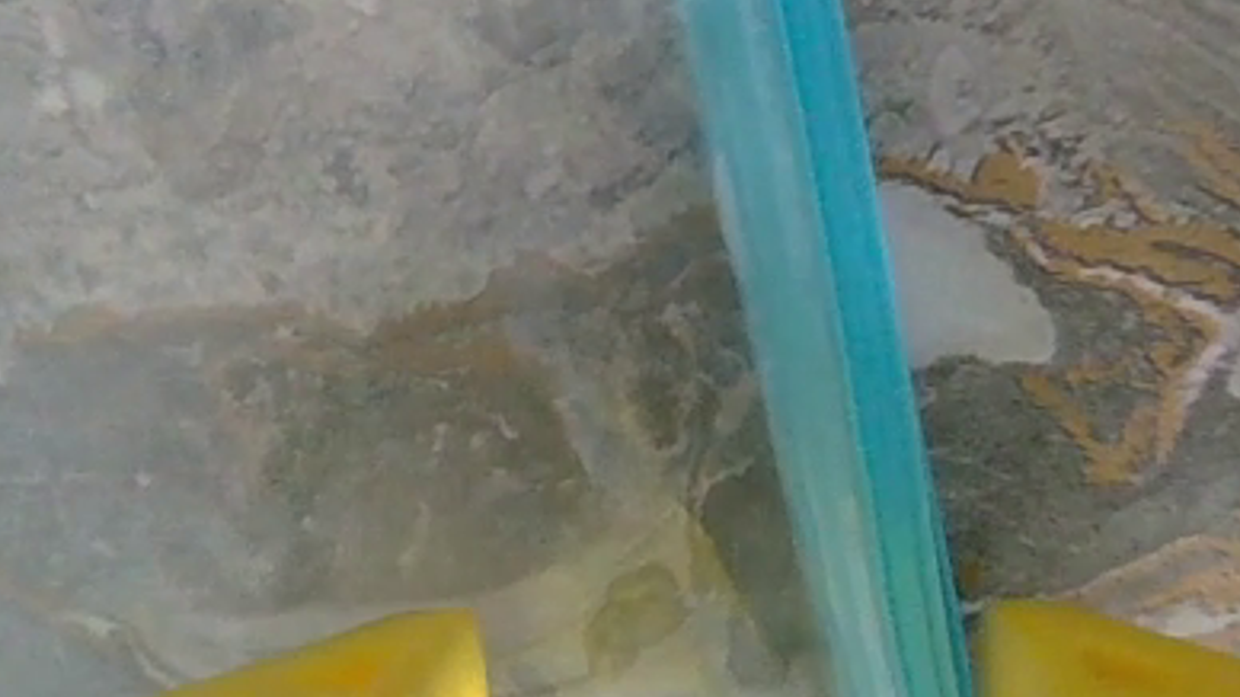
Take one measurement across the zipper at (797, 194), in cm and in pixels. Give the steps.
Physical size ≈ 1.2 cm
Edge pixels: (719, 211), (872, 178)
Apparent size = √((872 - 719)² + (211 - 178)²) = 157 px
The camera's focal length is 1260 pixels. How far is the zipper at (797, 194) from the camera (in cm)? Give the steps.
Depth = focal length × physical size / apparent size = 1260 × 1.2 / 157 = 9.6 cm
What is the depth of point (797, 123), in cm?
9.6
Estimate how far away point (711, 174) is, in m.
0.098
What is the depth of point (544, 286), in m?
0.098
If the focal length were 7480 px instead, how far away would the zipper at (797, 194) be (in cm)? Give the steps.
Depth = focal length × physical size / apparent size = 7480 × 1.2 / 157 = 57.2 cm
